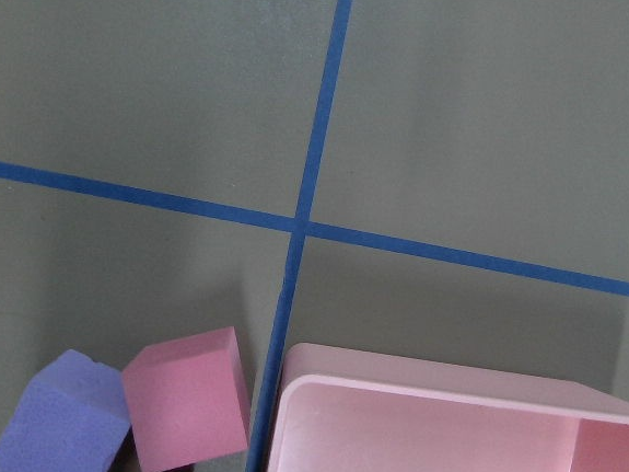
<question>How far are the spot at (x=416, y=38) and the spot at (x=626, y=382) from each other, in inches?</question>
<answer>About 11.8 in.</answer>
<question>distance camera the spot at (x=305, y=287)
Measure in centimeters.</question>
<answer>About 35.0 cm.</answer>
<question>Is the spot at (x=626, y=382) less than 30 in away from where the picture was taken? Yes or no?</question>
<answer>Yes.</answer>
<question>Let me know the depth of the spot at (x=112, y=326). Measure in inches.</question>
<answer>About 13.3 in.</answer>
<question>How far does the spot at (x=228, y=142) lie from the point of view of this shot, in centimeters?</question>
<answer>About 33.8 cm.</answer>
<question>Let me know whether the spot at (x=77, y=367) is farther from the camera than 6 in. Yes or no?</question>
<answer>Yes.</answer>
